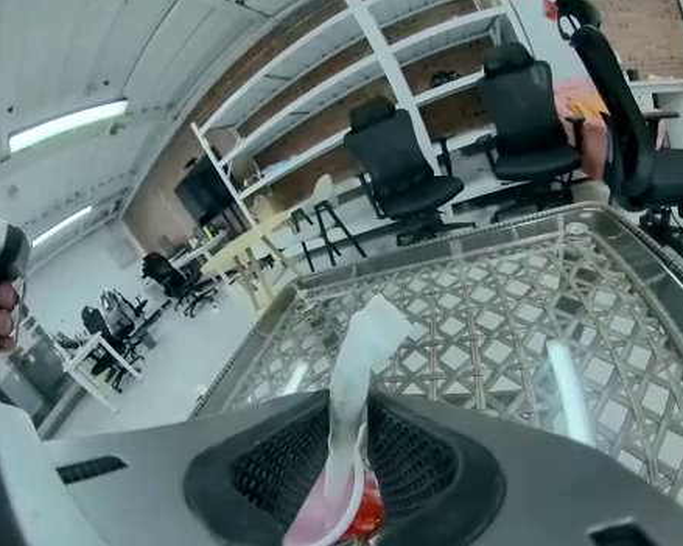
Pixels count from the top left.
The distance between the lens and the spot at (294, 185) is 2.82 meters.
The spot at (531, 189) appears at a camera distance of 1.39 meters.
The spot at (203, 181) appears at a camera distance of 2.72 meters.
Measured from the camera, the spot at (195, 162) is 2.67 meters away.
